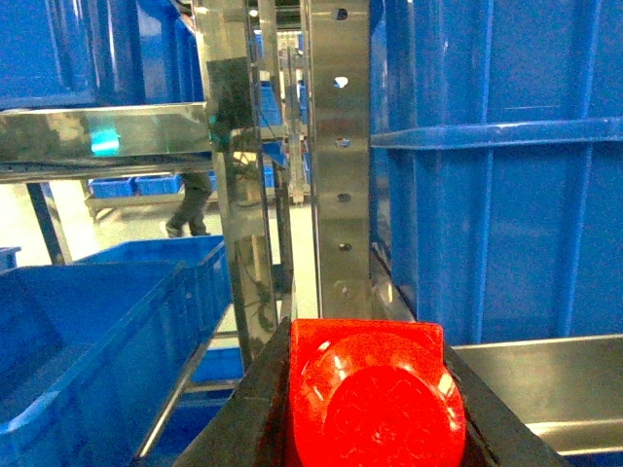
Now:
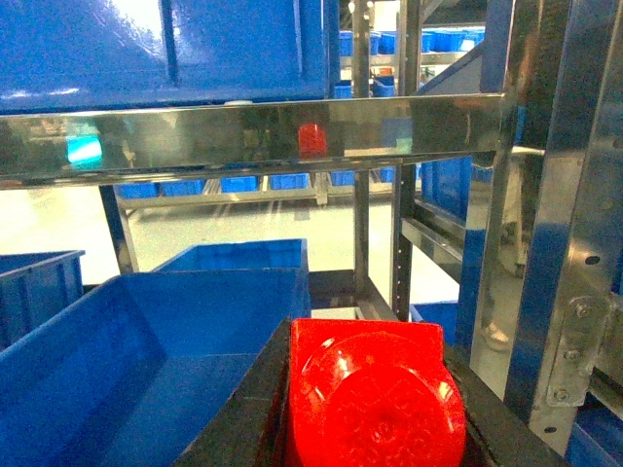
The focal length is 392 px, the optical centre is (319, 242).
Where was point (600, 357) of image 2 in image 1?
hidden
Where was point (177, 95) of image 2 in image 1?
out of view
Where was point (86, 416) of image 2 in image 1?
out of view
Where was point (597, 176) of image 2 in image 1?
[327, 173]
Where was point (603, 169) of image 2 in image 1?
[330, 167]
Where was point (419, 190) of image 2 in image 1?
hidden
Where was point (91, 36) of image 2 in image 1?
out of view
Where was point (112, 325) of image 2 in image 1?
[2, 314]
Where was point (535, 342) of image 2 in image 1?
hidden
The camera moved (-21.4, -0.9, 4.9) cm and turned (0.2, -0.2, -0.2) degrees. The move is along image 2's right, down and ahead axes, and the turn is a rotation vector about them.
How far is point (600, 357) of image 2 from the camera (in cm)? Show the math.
In image 1: hidden, so can't triangulate
Depth by eye ≈ 38.2 cm
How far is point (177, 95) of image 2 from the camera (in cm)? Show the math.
In image 1: out of view, so can't triangulate
Depth by eye ≈ 30.6 cm
